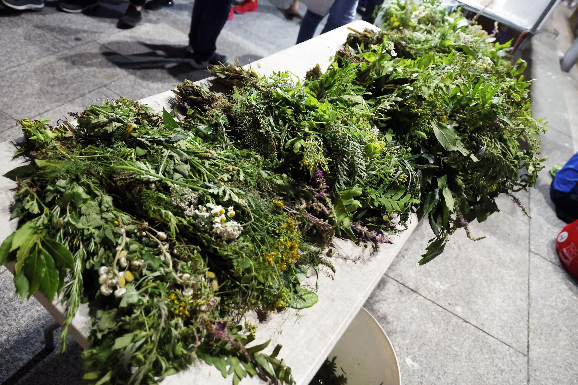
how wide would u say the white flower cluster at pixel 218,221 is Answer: 5.7 cm
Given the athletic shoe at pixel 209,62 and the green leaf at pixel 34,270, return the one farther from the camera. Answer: The athletic shoe
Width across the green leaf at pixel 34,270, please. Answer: 3.4 cm
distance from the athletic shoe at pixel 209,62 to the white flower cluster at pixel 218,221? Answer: 160.0 cm
